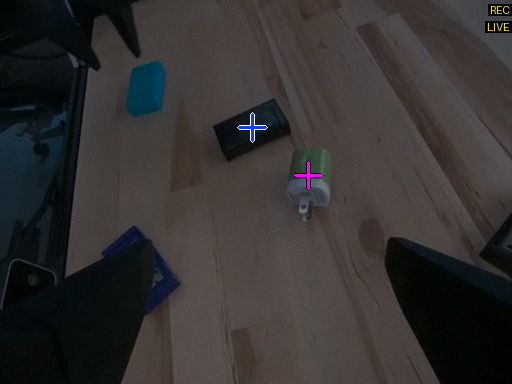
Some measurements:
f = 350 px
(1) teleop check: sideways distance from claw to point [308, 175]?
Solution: 3.5 cm right
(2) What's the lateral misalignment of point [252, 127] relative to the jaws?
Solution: 0.4 cm left
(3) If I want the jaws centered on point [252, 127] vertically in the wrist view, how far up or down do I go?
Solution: 0.2 cm up
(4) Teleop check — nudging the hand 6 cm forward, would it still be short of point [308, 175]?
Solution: Yes
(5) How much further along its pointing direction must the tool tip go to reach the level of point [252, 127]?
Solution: 20.6 cm
